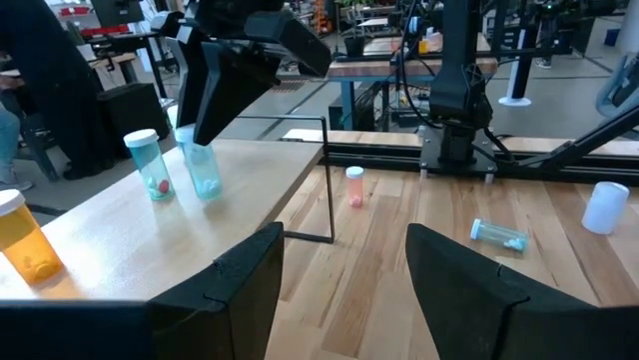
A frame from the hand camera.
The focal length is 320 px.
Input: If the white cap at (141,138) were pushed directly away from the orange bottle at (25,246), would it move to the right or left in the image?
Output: right
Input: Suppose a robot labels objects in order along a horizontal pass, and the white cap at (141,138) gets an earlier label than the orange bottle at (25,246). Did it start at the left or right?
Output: right
